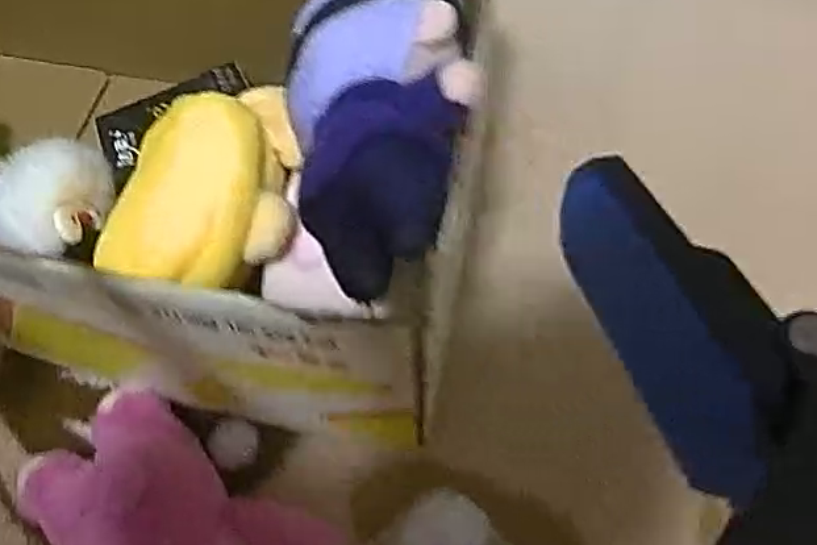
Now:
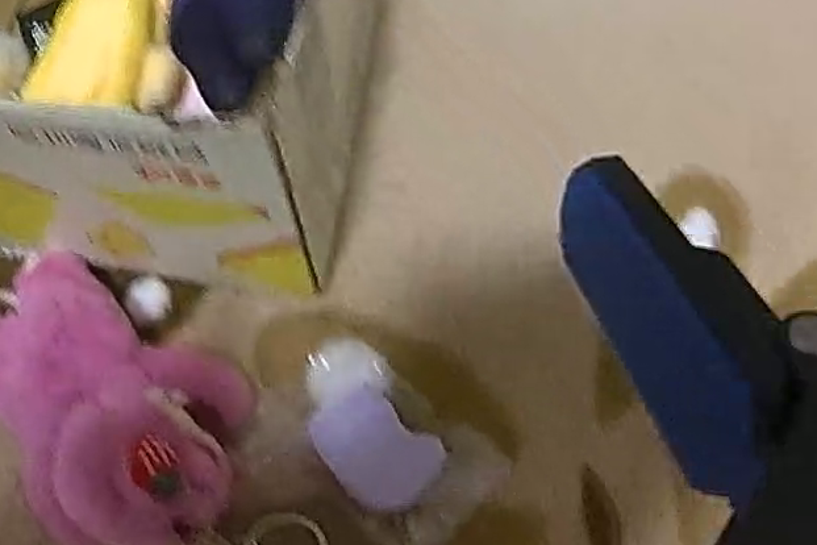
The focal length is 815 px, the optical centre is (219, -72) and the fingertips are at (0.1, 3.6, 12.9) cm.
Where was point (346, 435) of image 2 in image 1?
out of view
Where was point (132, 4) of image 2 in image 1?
[240, 140]
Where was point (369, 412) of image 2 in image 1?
out of view
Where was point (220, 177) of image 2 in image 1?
[349, 362]
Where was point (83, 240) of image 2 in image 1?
[172, 385]
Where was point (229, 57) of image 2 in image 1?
[377, 247]
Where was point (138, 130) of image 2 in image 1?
[265, 319]
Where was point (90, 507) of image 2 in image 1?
out of view
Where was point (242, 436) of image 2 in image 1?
out of view
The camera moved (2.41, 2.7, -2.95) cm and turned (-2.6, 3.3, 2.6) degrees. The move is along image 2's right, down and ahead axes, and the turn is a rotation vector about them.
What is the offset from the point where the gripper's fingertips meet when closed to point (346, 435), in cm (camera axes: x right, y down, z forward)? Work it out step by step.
In image 1: out of view, so can't triangulate
Depth ≈ 20.6 cm
Right of the camera ≈ 3.8 cm
Down from the camera ≈ 15.1 cm
From the fingertips = (right, down, depth) − fingertips = (3.8, 15.1, 20.6) − (0.1, 3.6, 12.9) = (3.7, 11.5, 7.7) cm
Between the fingers? no
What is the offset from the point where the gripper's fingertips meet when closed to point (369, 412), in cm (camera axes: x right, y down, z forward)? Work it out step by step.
In image 1: out of view, so can't triangulate
Depth ≈ 21.1 cm
Right of the camera ≈ 4.5 cm
Down from the camera ≈ 14.6 cm
From the fingertips = (right, down, depth) − fingertips = (4.5, 14.6, 21.1) − (0.1, 3.6, 12.9) = (4.4, 11.0, 8.2) cm
Between the fingers? no
